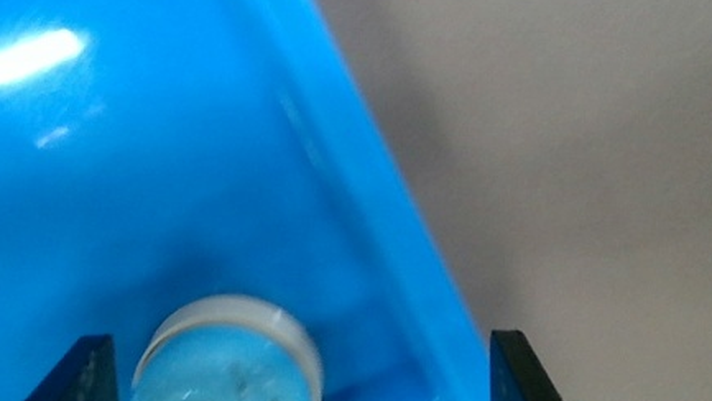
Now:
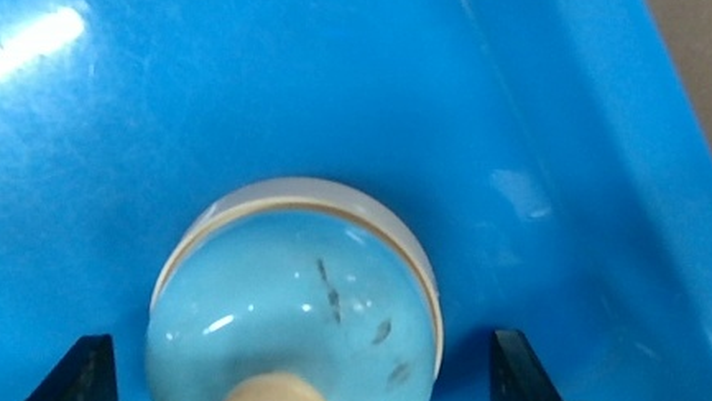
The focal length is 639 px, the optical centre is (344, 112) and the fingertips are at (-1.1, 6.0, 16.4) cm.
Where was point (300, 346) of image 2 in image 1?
out of view
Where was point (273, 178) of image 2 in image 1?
[215, 295]
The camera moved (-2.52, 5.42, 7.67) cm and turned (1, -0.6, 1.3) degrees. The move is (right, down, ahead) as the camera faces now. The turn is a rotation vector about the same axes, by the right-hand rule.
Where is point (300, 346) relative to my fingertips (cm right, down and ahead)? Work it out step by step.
In image 1: out of view, so can't triangulate
Depth ~ 11.7 cm
Right of the camera = (x - centre x) * depth / focal length = (300 - 344) * 11.7 / 639 = -0.8 cm
Down from the camera = (y - centre y) * depth / focal length = (346 - 112) * 11.7 / 639 = 4.3 cm
Offset = (right, down, depth) - fingertips = (-0.8, 4.3, 11.7) - (-1.1, 6.0, 16.4) = (0.3, -1.7, -4.7) cm
Is that point where the fingertips would close? no
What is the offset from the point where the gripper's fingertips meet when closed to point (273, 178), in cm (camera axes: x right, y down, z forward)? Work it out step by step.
In image 1: (215, 295)
Lens distortion: small
With the camera's turn undone = (215, 295) rotated by (-1, 0.6, -1.3) degrees = (226, 310)
Shift in y = 310 - 178 = 132 px
Pixels from centre = 310 - 112 = 198 px
Depth = (focal length * move down - pixels from centre * move ahead) / shift = (639 * 5.42 - 198 * 7.67) / 132 = (3463.38 - 1518.66) / 132 = 1944.72 / 132 = 14.7 cm
Right of the camera = (x - centre x) * depth / focal length = (273 - 344) * 14.7 / 639 = -1.6 cm
Down from the camera = (y - centre y) * depth / focal length = (178 - 112) * 14.7 / 639 = 1.5 cm
Offset = (right, down, depth) - fingertips = (-1.6, 1.5, 14.7) - (-1.1, 6.0, 16.4) = (-0.5, -4.5, -1.7) cm
Is that point where the fingertips would close? no
